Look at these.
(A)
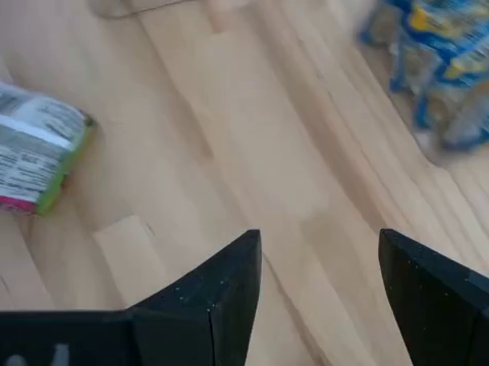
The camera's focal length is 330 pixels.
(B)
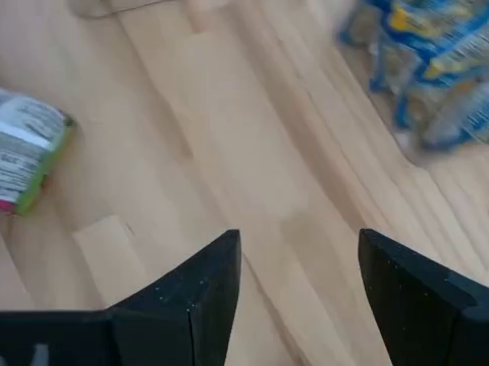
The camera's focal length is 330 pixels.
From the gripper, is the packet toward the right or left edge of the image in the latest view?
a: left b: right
a

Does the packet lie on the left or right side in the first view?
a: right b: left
b

